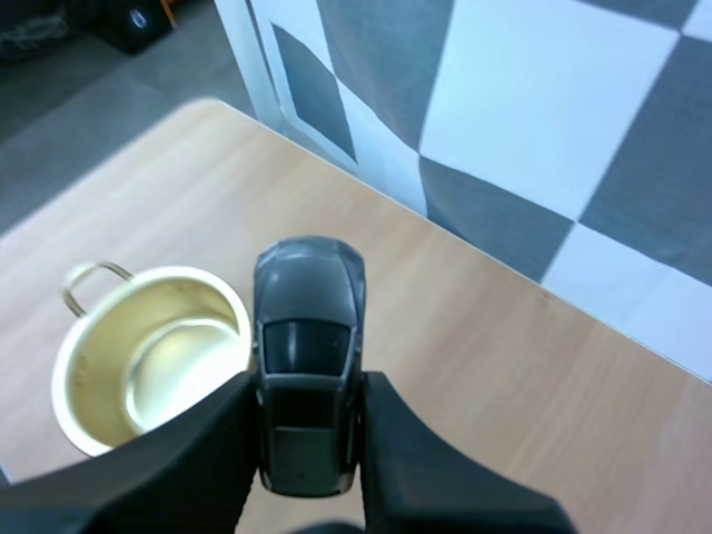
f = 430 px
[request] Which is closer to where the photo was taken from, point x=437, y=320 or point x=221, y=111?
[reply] Point x=437, y=320
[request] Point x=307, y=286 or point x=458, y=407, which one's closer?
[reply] Point x=307, y=286
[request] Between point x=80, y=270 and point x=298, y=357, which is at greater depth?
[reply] Point x=80, y=270
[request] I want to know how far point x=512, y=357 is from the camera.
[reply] 301 mm
